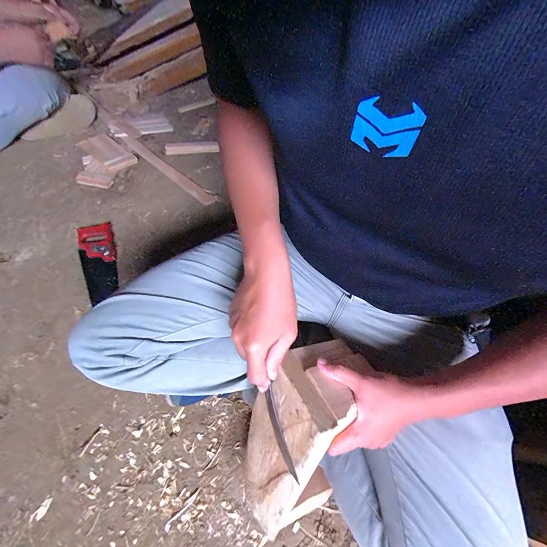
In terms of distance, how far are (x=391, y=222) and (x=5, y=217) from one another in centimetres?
105.4

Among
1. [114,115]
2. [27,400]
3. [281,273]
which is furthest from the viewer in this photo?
[114,115]

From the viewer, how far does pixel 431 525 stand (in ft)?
1.001

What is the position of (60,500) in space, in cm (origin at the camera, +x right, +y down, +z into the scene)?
(-38.5, 41.1, 49.2)

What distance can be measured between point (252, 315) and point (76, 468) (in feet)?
1.707

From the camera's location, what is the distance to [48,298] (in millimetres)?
676

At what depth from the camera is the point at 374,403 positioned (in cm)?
31.7

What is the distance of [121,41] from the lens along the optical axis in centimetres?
106.2

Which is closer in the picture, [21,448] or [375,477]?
[375,477]

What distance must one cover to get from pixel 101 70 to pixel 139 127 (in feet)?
1.076

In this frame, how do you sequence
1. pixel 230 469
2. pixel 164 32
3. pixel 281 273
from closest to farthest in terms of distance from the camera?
pixel 281 273 < pixel 230 469 < pixel 164 32

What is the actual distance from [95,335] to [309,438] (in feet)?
0.961

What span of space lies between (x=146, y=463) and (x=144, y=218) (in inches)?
23.78

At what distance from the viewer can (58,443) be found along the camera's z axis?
0.533 metres

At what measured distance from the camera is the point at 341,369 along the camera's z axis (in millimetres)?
336

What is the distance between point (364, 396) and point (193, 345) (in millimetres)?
239

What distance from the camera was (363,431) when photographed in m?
0.314

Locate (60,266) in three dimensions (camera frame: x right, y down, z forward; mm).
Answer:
(-568, -18, 724)

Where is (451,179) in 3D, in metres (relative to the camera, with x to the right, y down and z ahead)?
(0.219, -0.115, 0.334)

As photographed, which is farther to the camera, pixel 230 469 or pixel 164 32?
pixel 164 32

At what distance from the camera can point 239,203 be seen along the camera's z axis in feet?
1.169

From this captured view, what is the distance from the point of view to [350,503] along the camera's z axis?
369 mm

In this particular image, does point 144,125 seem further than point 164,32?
No
